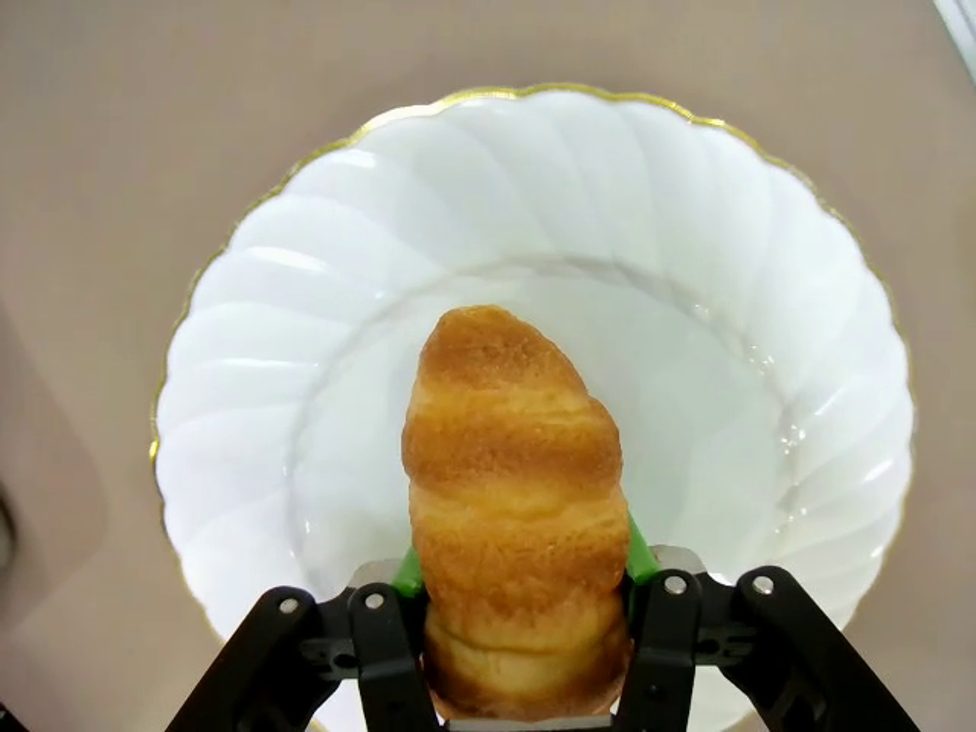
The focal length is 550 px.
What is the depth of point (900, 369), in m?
0.124
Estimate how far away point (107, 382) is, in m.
0.148
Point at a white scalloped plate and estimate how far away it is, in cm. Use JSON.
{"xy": [732, 275], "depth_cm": 12.3}
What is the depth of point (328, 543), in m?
0.150
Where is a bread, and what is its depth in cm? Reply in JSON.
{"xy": [517, 475], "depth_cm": 10.3}
